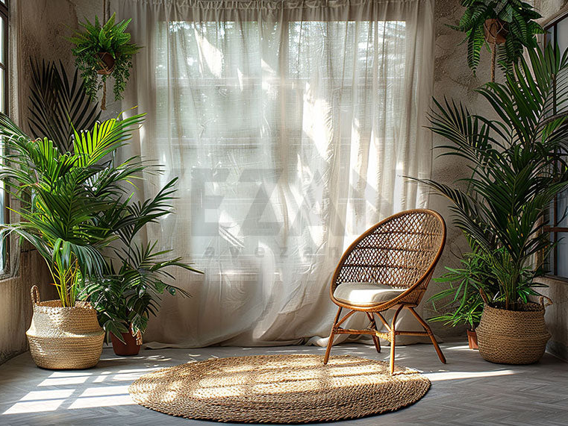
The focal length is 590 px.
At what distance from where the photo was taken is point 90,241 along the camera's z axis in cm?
351

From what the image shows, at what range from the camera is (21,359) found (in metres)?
3.68

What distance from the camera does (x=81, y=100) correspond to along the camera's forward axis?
4213mm

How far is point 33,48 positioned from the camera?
3.98m

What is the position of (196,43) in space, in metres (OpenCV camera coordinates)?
(-0.63, -1.23, 4.29)

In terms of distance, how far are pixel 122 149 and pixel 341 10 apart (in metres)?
1.90

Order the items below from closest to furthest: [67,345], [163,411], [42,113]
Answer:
[163,411], [67,345], [42,113]

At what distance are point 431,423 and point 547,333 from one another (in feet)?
4.66

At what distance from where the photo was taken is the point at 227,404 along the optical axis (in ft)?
9.02

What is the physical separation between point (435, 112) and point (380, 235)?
1.06 metres

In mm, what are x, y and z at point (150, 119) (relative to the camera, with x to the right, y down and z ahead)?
(-965, -674, 4271)

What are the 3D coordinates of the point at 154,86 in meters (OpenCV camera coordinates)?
(-0.94, -0.92, 4.28)

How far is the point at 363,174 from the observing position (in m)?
4.34

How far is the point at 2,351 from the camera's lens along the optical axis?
3.54 metres

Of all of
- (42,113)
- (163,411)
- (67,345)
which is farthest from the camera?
(42,113)

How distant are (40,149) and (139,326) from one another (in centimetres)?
116

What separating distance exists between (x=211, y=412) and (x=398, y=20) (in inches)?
120

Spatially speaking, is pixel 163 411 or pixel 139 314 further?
pixel 139 314

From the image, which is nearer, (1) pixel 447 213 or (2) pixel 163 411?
(2) pixel 163 411

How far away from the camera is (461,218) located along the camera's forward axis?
431 centimetres

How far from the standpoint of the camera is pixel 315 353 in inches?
156

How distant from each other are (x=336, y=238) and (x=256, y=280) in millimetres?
666
